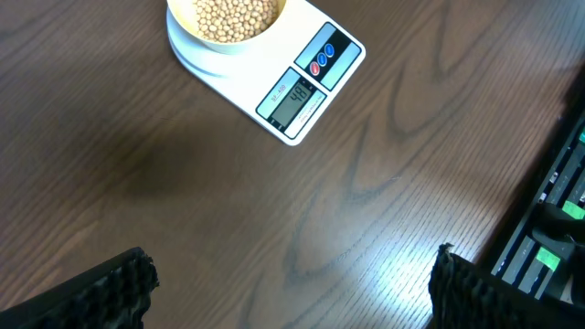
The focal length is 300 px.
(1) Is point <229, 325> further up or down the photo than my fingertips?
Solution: down
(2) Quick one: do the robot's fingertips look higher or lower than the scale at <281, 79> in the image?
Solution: lower
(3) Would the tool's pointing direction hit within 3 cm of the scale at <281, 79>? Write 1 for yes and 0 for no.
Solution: 1
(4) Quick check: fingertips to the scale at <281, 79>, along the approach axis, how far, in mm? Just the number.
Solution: 280
